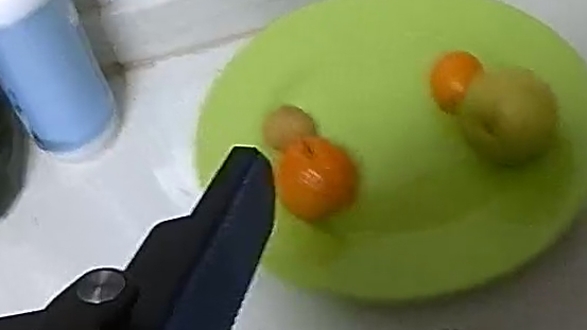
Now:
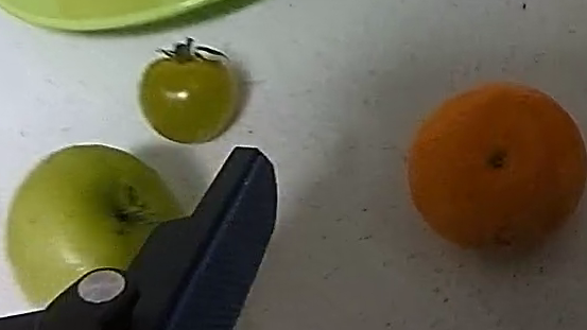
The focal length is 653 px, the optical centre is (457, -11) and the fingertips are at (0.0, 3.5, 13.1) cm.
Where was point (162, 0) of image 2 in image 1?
[404, 278]
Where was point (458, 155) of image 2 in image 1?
out of view
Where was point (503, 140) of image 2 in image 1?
out of view
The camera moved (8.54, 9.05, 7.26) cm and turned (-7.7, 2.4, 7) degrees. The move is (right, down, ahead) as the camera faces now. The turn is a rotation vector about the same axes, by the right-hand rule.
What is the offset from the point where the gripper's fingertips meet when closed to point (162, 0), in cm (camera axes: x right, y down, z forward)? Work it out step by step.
In image 1: (404, 278)
Lens distortion: too large to triangulate
Estimated depth ≈ 20.7 cm
Right of the camera ≈ -10.1 cm
Down from the camera ≈ 0.4 cm
From the fingertips = (right, down, depth) − fingertips = (-10.1, 0.4, 20.7) − (0.0, 3.5, 13.1) = (-10.1, -3.1, 7.6) cm
Between the fingers? no
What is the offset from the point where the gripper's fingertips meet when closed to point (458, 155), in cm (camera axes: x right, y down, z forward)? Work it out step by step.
In image 1: out of view, so can't triangulate
Estimated depth ≈ 14.1 cm
Right of the camera = (x − centre x) × depth ÷ focal length = (458 − 457) × 14.1 ÷ 653 = 0.0 cm
Down from the camera = (y − centre y) × depth ÷ focal length = (155 − (-11)) × 14.1 ÷ 653 = 3.6 cm
From the fingertips = (right, down, depth) − fingertips = (0.0, 3.6, 14.1) − (0.0, 3.5, 13.1) = (0.0, 0.1, 1.0) cm
Between the fingers? maybe
